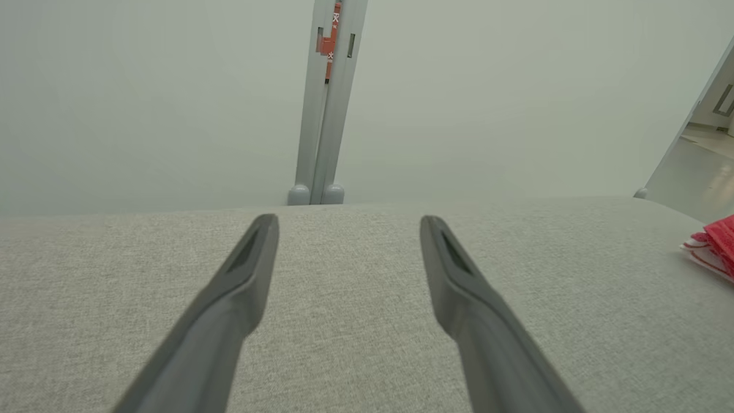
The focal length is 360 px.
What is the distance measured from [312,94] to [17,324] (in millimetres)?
478

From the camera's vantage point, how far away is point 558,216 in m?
0.433

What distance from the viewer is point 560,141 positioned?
824 millimetres

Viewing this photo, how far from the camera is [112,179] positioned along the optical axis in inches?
19.91

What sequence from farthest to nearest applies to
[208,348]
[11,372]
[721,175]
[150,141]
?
[721,175] > [150,141] > [11,372] > [208,348]

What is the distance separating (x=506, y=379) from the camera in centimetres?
6.3

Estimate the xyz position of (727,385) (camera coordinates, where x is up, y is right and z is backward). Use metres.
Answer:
(-0.115, 0.232, -0.233)

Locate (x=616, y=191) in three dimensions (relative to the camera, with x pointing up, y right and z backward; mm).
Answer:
(40, 673, -1006)

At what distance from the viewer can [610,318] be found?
26.7 centimetres

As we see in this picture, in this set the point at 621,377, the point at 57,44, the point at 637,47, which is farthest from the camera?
the point at 637,47

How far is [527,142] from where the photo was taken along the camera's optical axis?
0.786 meters

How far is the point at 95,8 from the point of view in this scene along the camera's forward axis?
40.3 centimetres

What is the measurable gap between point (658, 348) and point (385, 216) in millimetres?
222

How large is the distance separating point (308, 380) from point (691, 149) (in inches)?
156.32

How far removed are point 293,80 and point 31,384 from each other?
0.487 metres

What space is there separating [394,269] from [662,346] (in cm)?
18.9

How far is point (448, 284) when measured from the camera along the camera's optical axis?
0.268 ft

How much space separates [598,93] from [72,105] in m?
0.962

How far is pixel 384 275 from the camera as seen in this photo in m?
0.257

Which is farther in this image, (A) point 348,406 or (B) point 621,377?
(B) point 621,377

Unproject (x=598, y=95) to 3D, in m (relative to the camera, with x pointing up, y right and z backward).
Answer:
(0.237, 0.495, -0.794)

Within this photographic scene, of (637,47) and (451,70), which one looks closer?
(451,70)

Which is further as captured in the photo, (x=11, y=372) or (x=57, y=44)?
(x=57, y=44)
